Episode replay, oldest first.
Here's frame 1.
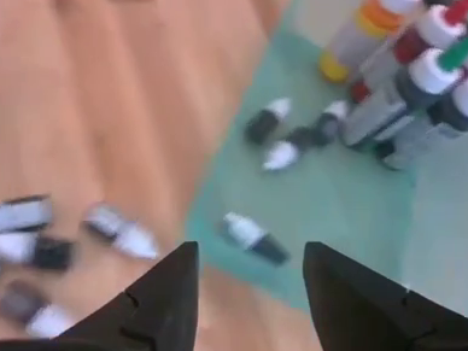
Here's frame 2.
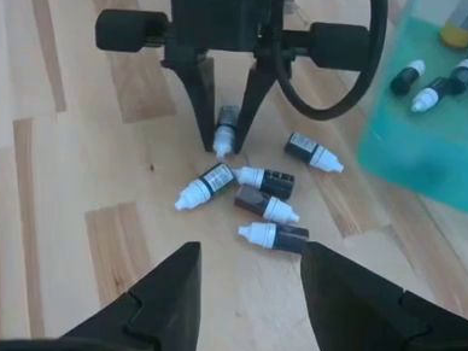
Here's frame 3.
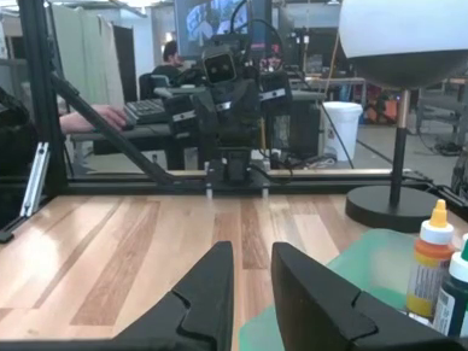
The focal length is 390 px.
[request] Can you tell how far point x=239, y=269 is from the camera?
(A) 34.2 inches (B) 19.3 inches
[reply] (B)
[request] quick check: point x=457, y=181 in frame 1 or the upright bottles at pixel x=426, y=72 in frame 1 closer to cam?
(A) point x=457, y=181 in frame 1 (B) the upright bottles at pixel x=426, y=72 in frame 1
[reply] (B)
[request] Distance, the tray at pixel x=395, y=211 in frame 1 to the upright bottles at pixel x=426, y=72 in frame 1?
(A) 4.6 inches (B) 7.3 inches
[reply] (A)
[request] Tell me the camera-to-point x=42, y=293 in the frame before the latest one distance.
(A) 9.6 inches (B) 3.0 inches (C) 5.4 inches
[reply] (A)
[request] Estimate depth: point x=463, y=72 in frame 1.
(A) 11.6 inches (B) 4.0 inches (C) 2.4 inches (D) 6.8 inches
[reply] (A)
